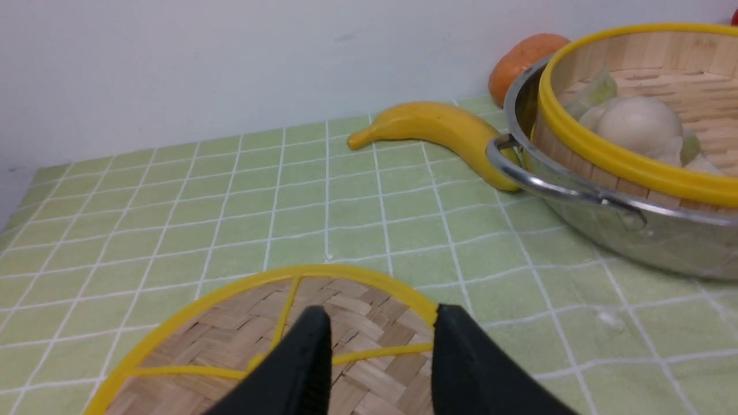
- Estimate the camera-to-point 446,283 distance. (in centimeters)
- It's about 34.9 centimetres away.
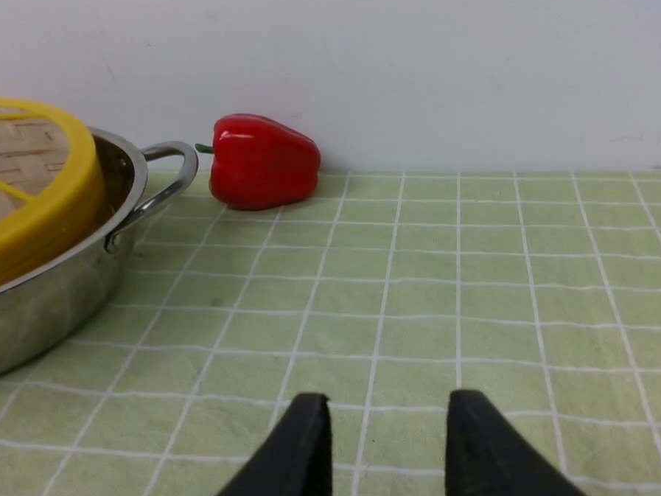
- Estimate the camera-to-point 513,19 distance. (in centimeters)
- It's about 49.9 centimetres away.
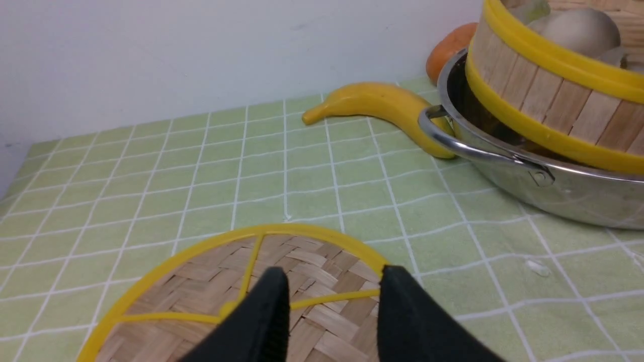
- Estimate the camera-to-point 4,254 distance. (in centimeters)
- It's about 38.7 centimetres away.
